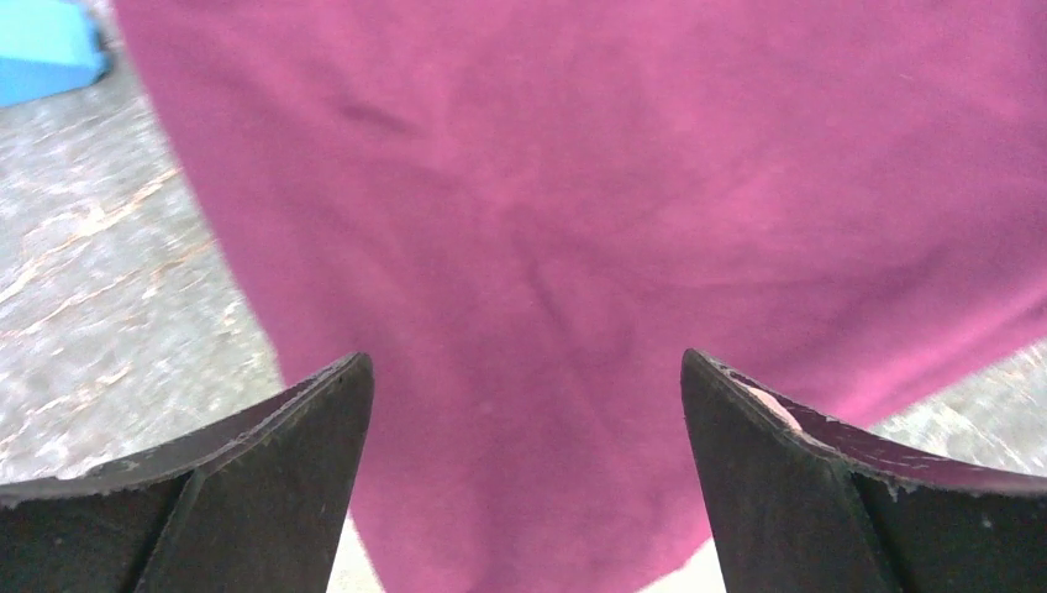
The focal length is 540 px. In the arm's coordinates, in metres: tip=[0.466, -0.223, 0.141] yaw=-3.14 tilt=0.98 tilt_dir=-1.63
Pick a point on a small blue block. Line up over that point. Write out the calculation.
Small blue block: pixel (52, 54)
Going straight down, the gripper lands at: (513, 360)
Offset right in the image: about -0.204 m
Offset up in the image: about 0.136 m
Image right, in the arm's axes = (cos(yaw), sin(yaw)) = (cos(-3.14), sin(-3.14)) = (-1.000, -0.002)
Image up, in the arm's axes = (-sin(yaw), cos(yaw)) = (0.002, -1.000)
Move = offset right * image right + offset up * image up = -0.204 * (-1.000, -0.002) + 0.136 * (0.002, -1.000) = (0.204, -0.136) m
New position = tip + move = (0.466, -0.223) + (0.204, -0.136) = (0.670, -0.359) m
Distance to move = sqrt(0.204^2 + (-0.136)^2) = 0.245 m
Lined up to begin with (within 0.02 m)? 0.245 >= 0.02, so no
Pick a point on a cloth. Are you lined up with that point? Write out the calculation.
Cloth: pixel (536, 192)
Going straight down, the gripper lands at: (513, 360)
Offset right in the image: about 0.010 m
Offset up in the image: about 0.071 m
Image right, in the arm's axes = (cos(yaw), sin(yaw)) = (cos(-3.14), sin(-3.14)) = (-1.000, -0.002)
Image up, in the arm's axes = (-sin(yaw), cos(yaw)) = (0.002, -1.000)
Move = offset right * image right + offset up * image up = 0.010 * (-1.000, -0.002) + 0.071 * (0.002, -1.000) = (-0.010, -0.071) m
New position = tip + move = (0.466, -0.223) + (-0.010, -0.071) = (0.456, -0.294) m
Distance to move = sqrt((-0.010)^2 + (-0.071)^2) = 0.072 m
Lined up (within 0.02 m)? 0.072 >= 0.02, so no
